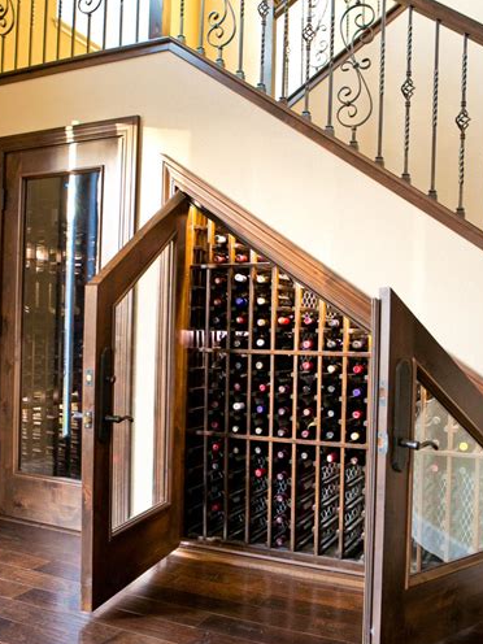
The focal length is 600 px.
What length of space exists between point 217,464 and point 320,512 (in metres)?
0.59

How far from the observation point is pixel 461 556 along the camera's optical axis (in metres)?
2.30

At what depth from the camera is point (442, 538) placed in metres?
2.26

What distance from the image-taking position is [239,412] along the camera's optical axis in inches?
122

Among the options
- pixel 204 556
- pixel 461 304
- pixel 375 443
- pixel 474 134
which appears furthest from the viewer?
pixel 474 134

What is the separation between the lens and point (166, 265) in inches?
114

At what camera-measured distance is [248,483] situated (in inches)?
120

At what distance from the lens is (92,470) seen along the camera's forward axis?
93.8 inches

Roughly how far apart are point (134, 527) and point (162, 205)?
1.58 meters

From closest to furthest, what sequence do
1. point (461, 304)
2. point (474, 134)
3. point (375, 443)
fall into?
point (375, 443) < point (461, 304) < point (474, 134)

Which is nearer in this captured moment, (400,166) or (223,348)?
(223,348)

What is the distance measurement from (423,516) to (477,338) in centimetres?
81

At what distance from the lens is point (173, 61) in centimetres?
317

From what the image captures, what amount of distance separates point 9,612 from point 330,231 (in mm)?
2114

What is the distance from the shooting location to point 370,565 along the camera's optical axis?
2.00 meters

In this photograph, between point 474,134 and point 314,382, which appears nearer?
point 314,382

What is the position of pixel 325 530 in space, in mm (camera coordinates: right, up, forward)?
(440, -1094, 3089)

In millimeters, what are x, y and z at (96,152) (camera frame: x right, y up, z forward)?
(-801, 939, 3383)

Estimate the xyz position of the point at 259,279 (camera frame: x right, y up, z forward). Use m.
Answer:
(0.09, 0.21, 3.05)

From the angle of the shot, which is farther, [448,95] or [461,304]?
[448,95]

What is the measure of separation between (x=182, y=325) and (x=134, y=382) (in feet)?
1.28

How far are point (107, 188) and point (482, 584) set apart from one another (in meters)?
2.66

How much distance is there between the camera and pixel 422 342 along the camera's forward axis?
6.93 feet
